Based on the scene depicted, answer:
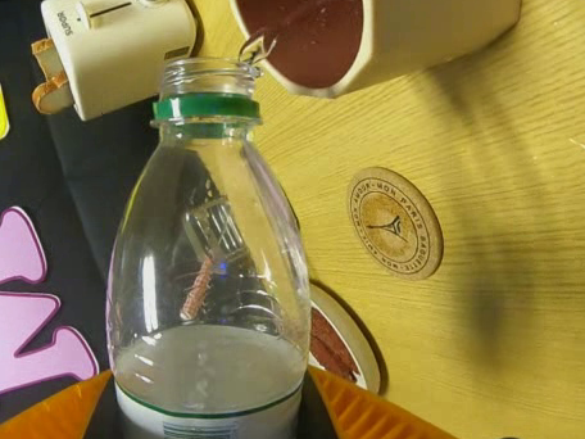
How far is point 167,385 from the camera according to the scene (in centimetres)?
10.0

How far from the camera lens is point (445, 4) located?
0.112 m

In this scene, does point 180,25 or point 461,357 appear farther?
point 180,25

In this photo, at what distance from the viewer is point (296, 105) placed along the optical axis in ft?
1.181

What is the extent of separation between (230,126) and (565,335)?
0.763ft

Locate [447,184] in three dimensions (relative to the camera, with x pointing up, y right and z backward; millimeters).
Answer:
(24, 98, -253)

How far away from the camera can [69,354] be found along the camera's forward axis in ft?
1.869

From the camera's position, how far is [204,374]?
101 mm

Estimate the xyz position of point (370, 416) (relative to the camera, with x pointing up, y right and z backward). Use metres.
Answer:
(-0.066, 0.025, -0.111)

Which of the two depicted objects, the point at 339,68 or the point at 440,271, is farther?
the point at 440,271

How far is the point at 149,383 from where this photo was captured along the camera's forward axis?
101 mm

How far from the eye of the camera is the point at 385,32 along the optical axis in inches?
4.20

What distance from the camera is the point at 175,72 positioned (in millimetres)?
106

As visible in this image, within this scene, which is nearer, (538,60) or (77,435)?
(77,435)

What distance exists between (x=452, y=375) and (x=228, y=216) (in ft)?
1.039

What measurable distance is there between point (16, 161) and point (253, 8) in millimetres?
651

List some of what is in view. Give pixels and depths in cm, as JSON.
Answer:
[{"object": "little toaster", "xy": [112, 37], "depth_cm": 35.7}, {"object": "coaster", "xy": [397, 221], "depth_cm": 31.1}, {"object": "bottle", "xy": [208, 302], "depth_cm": 10.3}]

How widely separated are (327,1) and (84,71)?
315 mm
